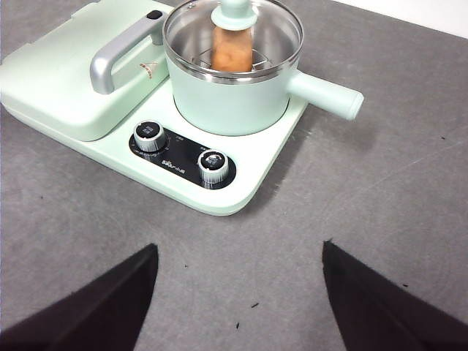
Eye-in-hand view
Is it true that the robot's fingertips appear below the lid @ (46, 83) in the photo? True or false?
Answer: True.
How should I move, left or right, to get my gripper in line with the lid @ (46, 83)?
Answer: Left.
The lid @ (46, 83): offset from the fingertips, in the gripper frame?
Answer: 22.7 centimetres left, 3.1 centimetres up, 29.8 centimetres forward.
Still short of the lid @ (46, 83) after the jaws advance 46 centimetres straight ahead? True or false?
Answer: False.
